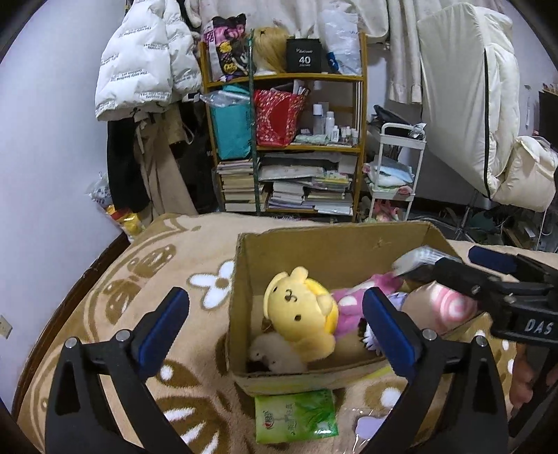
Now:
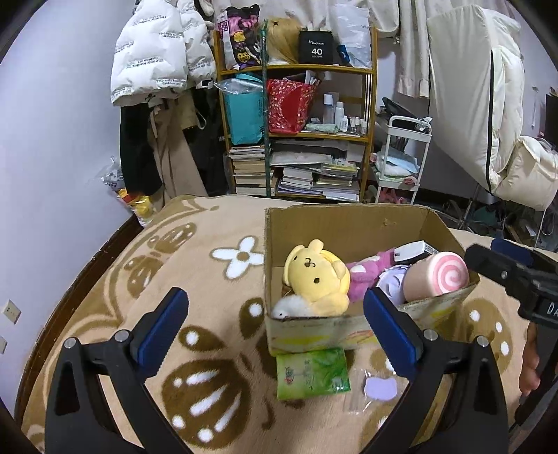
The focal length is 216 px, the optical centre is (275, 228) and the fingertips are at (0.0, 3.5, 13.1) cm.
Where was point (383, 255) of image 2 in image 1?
[378, 280]
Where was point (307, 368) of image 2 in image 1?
[289, 413]
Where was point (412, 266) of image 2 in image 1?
[410, 295]
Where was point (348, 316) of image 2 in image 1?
[335, 361]
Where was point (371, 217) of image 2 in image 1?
[363, 238]
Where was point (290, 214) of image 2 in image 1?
[267, 239]
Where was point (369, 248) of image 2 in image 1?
[363, 271]
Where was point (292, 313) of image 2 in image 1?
[270, 354]
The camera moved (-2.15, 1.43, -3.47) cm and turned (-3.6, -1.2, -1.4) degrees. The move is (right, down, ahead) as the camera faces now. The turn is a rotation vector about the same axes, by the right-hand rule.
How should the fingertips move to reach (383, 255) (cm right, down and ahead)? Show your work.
Same point in image 1: (378, 280)
Lens distortion: too large to triangulate
Depth by eye ~ 26.8 cm
Right of the camera ~ 14.7 cm
Down from the camera ~ 3.8 cm
Offset = (right, down, depth) - fingertips = (14.7, 3.8, 26.8) - (0.0, 3.5, 13.1) = (14.7, 0.3, 13.7) cm
Between the fingers? no
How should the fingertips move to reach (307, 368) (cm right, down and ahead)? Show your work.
Same point in image 1: (289, 413)
Lens distortion: too large to triangulate
Depth by eye ~ 18.7 cm
Right of the camera ~ 3.3 cm
Down from the camera ~ 14.6 cm
Offset = (right, down, depth) - fingertips = (3.3, 14.6, 18.7) - (0.0, 3.5, 13.1) = (3.3, 11.1, 5.6) cm
Between the fingers? no
